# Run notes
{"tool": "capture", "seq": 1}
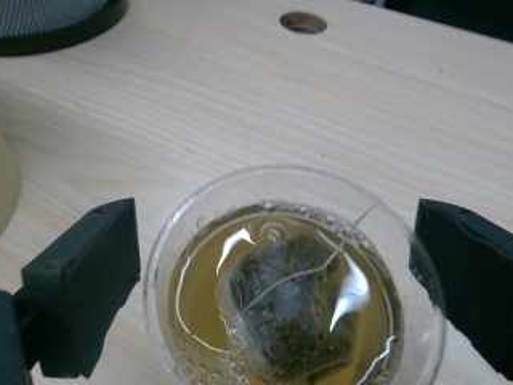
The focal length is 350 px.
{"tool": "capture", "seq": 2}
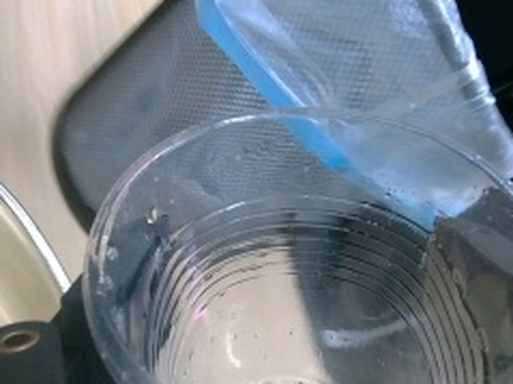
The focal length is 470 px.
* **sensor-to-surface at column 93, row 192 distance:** 33.2 cm
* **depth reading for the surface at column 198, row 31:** 26.8 cm
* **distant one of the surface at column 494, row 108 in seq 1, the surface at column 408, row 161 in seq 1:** the surface at column 494, row 108 in seq 1
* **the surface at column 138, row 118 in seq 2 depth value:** 30.6 cm
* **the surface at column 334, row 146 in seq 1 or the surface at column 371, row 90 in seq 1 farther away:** the surface at column 371, row 90 in seq 1
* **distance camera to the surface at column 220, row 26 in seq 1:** 34.2 cm
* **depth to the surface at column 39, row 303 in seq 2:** 16.2 cm
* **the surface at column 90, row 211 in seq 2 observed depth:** 33.6 cm
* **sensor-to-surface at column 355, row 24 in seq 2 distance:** 21.0 cm
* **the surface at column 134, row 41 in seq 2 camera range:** 30.6 cm
